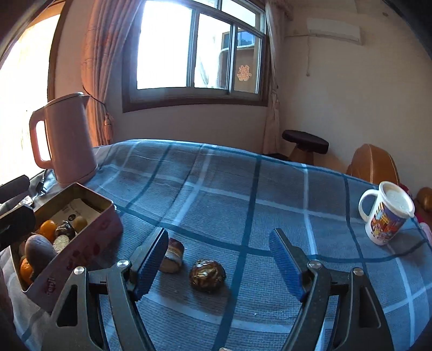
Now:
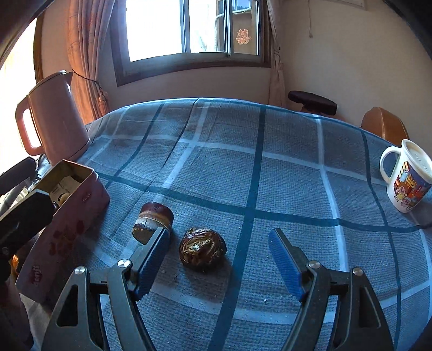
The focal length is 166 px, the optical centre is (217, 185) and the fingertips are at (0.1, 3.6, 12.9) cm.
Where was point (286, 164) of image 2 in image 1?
[275, 210]
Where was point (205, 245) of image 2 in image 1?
[211, 272]
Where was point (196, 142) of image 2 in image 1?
[200, 187]
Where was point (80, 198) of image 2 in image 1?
[99, 225]
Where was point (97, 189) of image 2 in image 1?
[115, 219]
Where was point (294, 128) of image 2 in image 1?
[284, 178]
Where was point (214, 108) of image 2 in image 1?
[216, 156]
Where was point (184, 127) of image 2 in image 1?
[189, 171]
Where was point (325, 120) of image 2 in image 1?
[311, 170]
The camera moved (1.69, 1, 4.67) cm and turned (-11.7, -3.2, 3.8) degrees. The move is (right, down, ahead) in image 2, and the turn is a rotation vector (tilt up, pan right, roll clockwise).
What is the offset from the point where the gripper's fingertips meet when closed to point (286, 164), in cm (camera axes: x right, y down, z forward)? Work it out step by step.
Same point in image 1: (275, 210)
Lens distortion: small
Without the rotation = (275, 210) rotated by (11.7, 3.2, -3.8) degrees = (286, 172)
Parallax in y = 172 - 164 = 8 px, too small to triangulate
Depth by eye ≈ 22.2 cm
Right of the camera ≈ 9.8 cm
Down from the camera ≈ -3.0 cm
Offset = (right, down, depth) - fingertips = (9.8, -3.0, 22.2) - (0.1, 3.6, 12.9) = (9.7, -6.6, 9.3) cm
Is that point where the fingertips would close? no
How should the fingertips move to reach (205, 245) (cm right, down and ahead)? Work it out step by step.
Same point in image 1: (211, 272)
Lens distortion: significant, but it mostly cancels in the depth
Without the rotation = (211, 272) rotated by (11.7, 3.2, -3.8) degrees = (225, 232)
Parallax in x = 225 - 205 = 20 px
Pixels from centre = 225 - 217 = 8 px
Depth = (focal length * move right - pixels from centre * move ahead) / parallax = (166 * 1.69 - 8 * 4.67) / 20 = (280.54 - 37.36) / 20 = 243.18 / 20 = 12.2 cm
Right of the camera ≈ -0.9 cm
Down from the camera ≈ 4.6 cm
Offset = (right, down, depth) - fingertips = (-0.9, 4.6, 12.2) - (0.1, 3.6, 12.9) = (-1.0, 1.0, -0.7) cm
Is that point where the fingertips would close? yes
